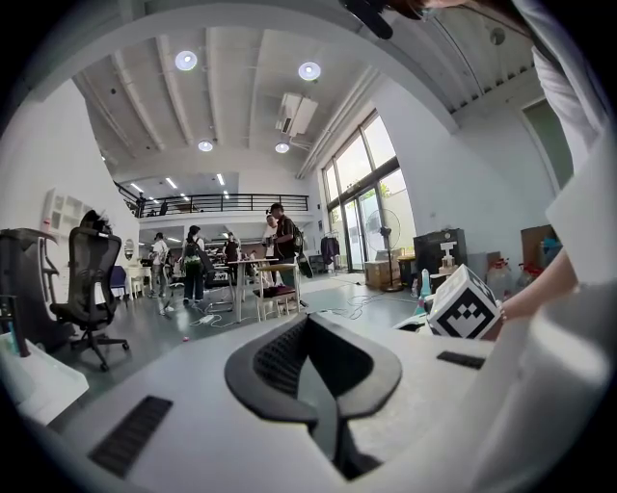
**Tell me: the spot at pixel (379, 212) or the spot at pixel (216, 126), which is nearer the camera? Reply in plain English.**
Comparing the spot at pixel (379, 212) and the spot at pixel (216, 126), the smaller distance from the camera belongs to the spot at pixel (379, 212).

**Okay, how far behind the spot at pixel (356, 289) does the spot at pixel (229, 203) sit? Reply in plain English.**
The camera's distance to the spot at pixel (229, 203) is greater than its distance to the spot at pixel (356, 289) by 2.99m.

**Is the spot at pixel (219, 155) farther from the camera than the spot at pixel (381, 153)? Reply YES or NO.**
YES

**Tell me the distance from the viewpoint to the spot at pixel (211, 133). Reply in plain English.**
The spot at pixel (211, 133) sits 4.70m from the camera.

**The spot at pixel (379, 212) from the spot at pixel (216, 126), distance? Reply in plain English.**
The straight-line distance between the spot at pixel (379, 212) and the spot at pixel (216, 126) is 6.69m.

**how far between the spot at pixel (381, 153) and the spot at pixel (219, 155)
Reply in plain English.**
The estimated distance from the spot at pixel (219, 155) to the spot at pixel (381, 153) is 6.61m.

